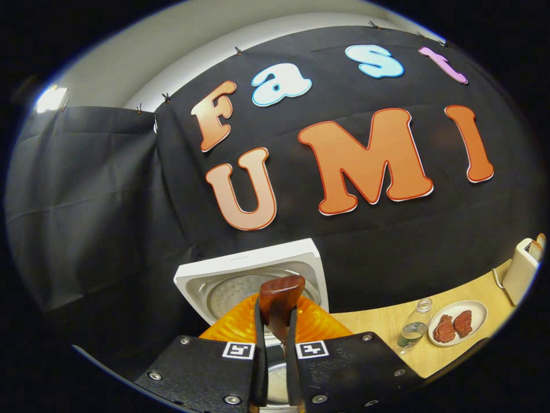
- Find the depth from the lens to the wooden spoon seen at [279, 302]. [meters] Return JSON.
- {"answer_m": 0.100}
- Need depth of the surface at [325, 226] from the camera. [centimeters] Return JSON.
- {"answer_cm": 54.9}
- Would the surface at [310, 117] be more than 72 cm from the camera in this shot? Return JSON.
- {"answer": false}
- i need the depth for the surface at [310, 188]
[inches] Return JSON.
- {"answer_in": 22.0}
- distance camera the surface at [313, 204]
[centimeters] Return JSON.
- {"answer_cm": 56.0}
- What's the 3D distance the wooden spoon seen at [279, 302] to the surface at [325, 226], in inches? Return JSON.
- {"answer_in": 18.6}
